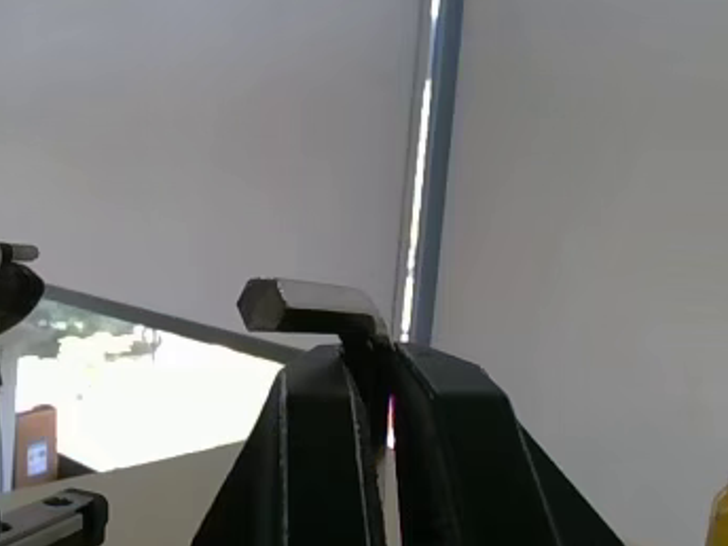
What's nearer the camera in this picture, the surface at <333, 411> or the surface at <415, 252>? the surface at <333, 411>
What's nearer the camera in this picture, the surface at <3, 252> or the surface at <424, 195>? the surface at <3, 252>
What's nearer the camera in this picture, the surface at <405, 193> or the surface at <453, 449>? the surface at <453, 449>
